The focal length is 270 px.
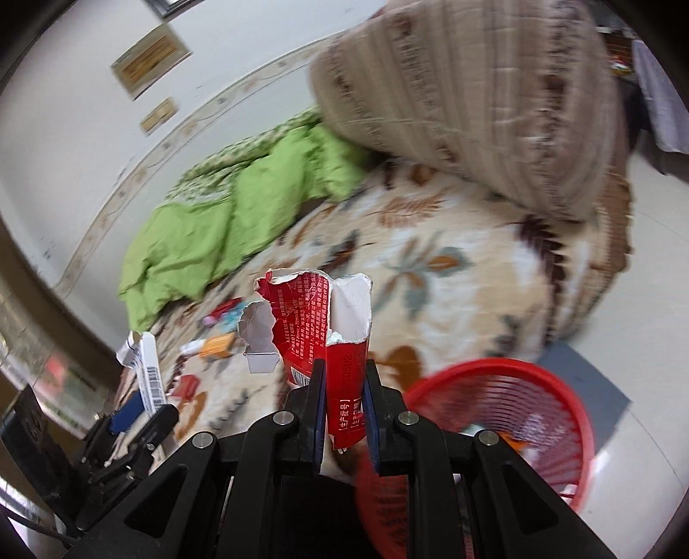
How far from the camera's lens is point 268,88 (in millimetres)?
825

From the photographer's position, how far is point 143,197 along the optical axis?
2.833 feet

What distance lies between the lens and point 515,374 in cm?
19.8

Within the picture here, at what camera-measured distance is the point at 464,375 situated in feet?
0.741

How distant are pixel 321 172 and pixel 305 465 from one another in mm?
840

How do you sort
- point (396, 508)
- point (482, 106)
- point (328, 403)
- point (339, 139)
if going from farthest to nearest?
point (339, 139) > point (482, 106) > point (396, 508) > point (328, 403)

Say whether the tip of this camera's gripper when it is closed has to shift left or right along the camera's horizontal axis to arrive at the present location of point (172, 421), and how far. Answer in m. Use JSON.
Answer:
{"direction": "left", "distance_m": 0.122}

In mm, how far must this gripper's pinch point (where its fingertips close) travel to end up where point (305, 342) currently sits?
24

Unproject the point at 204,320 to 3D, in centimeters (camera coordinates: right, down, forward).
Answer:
(-33.7, 5.9, 59.8)

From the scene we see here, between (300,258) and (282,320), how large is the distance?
1.531 ft

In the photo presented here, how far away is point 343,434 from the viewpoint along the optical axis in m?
0.115

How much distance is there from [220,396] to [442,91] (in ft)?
2.003

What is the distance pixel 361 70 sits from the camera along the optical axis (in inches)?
15.87

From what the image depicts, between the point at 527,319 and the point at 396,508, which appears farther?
the point at 527,319

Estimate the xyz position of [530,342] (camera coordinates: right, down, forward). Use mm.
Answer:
(228, 55, 253)

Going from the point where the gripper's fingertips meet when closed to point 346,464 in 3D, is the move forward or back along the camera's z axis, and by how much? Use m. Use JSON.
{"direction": "forward", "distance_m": 0.120}

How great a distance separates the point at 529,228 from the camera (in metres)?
0.291

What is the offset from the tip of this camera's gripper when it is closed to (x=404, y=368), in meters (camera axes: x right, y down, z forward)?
(0.070, 0.042, 0.148)

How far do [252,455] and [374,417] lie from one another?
42 mm

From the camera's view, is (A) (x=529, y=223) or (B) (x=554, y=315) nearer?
(B) (x=554, y=315)

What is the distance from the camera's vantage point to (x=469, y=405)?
0.244 meters

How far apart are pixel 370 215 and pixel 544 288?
15.59 inches

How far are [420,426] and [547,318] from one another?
0.296 m

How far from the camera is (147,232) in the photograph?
30.29 inches

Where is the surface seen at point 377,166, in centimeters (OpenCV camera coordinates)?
(12.0, -41.2, 75.9)

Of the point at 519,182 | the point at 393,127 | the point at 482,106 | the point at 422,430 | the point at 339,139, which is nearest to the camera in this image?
the point at 422,430
